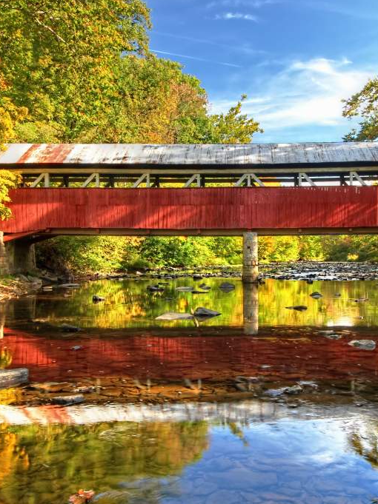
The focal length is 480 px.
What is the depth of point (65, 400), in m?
5.621
